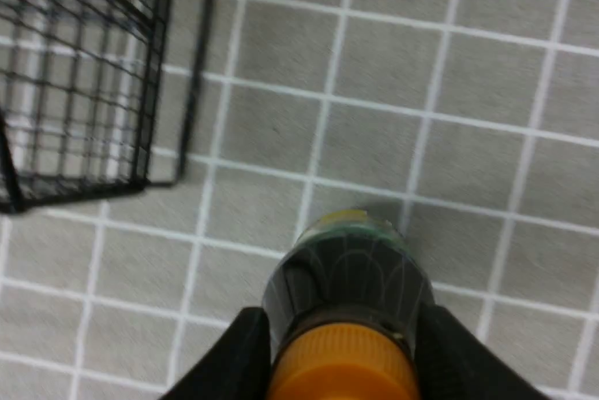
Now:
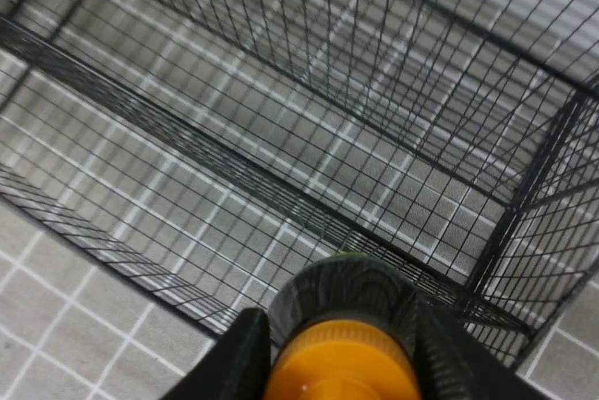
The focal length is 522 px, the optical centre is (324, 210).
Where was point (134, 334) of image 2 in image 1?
out of view
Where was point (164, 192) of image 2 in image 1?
out of view
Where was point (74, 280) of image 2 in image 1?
out of view
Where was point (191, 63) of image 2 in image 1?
out of view
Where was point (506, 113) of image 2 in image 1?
out of view
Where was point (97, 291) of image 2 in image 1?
out of view
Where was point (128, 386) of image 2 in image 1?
out of view
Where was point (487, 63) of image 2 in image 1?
out of view
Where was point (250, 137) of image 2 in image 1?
out of view
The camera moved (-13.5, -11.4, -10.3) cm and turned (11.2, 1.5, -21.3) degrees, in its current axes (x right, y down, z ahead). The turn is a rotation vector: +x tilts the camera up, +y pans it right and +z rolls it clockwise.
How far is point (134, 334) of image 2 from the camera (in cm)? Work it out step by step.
In image 1: out of view, so can't triangulate
Depth ≈ 36.8 cm
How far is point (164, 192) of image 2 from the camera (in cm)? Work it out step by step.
In image 1: out of view, so can't triangulate
Depth ≈ 39.4 cm
